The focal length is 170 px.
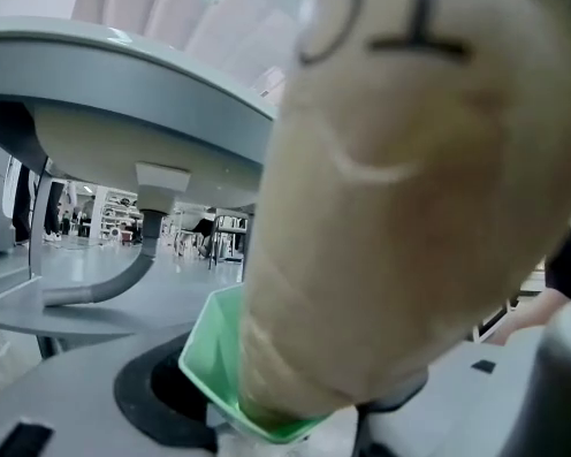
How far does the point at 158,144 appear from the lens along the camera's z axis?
176 mm

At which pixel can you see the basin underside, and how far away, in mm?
[141, 150], 172 mm

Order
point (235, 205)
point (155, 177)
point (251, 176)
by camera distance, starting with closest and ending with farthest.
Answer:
1. point (155, 177)
2. point (251, 176)
3. point (235, 205)

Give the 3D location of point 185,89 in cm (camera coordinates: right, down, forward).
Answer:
(-10.9, -15.8, 14.7)

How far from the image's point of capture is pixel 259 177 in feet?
1.032

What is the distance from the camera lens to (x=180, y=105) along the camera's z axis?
0.477 feet

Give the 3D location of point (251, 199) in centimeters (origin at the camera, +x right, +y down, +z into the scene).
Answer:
(-7.9, -6.7, 39.6)

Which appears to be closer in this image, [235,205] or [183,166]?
[183,166]

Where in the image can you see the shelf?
[48, 315]

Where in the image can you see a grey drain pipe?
(108, 286)

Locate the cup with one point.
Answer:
(211, 362)

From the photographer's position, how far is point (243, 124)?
20.3 centimetres

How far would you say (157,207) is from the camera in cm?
27.0

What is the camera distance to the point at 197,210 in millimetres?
2338

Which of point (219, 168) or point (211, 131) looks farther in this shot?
point (219, 168)

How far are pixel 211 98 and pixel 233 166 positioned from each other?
107 mm

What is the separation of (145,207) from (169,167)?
108mm

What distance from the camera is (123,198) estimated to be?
383.8cm

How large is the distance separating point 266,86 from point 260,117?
541.1 cm

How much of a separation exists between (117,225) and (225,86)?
5.540m

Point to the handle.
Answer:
[416, 173]

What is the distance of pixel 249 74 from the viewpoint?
385.3 centimetres
